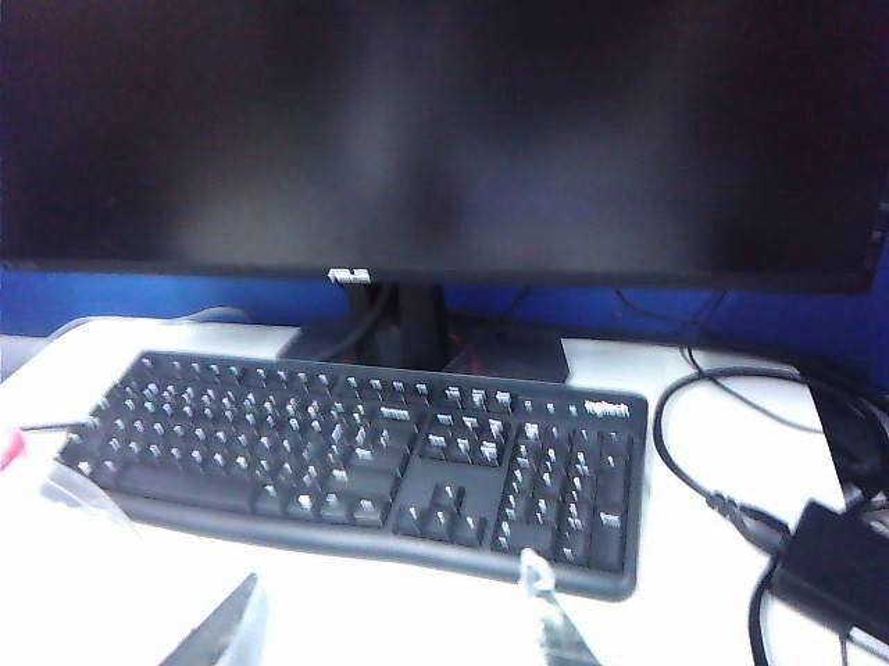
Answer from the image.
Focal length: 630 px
Measure how far the black adapter at pixel (834, 554) is from the gripper's fingertips. A rough figure will do. Answer in a sentence.
Distance is 332 mm.
Checking alignment with the keyboard at pixel (361, 458): does the arm go left or right? Tell me briefly.
Hmm, left.
Find the distance between the monitor stand at pixel (417, 335) and the camera. A rough figure will do. Tell me briefly.
About 493 mm.
